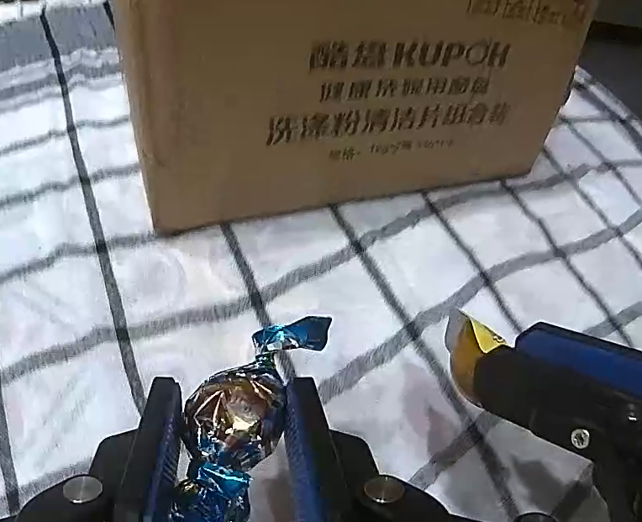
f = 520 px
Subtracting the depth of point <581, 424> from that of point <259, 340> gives 32mm.
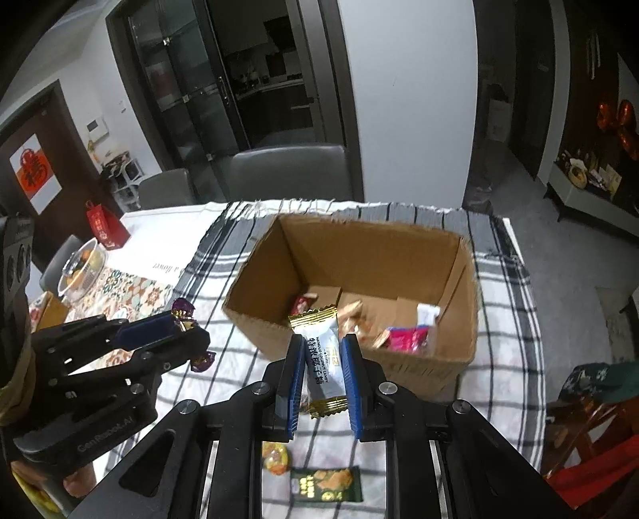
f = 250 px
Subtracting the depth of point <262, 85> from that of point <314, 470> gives -2380mm.
